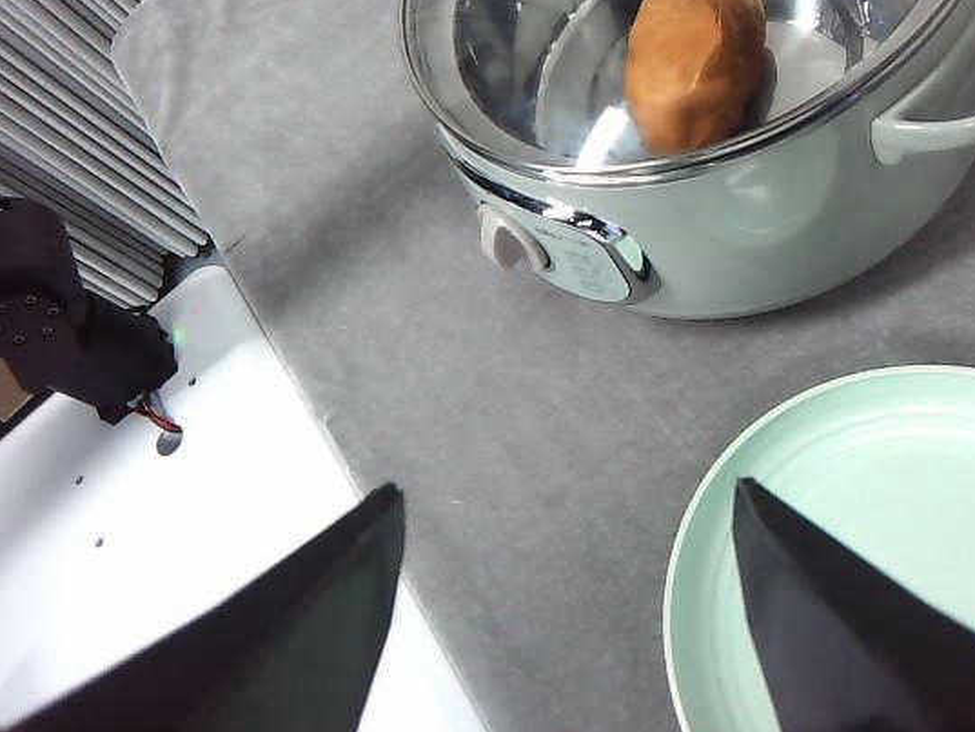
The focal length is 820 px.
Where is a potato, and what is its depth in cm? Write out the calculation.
Position in the image: (698, 33)
Edges: (628, 53), (764, 60)
Size in pixels = √((764 - 628)² + (60 - 53)²) = 136 px
Real size ≈ 6.2 cm
Depth = focal length × real size / size in pixels = 820 × 6.2 / 136 = 37.4 cm
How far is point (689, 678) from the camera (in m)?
0.322
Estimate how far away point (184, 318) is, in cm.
54.1
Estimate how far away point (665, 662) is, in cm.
34.5
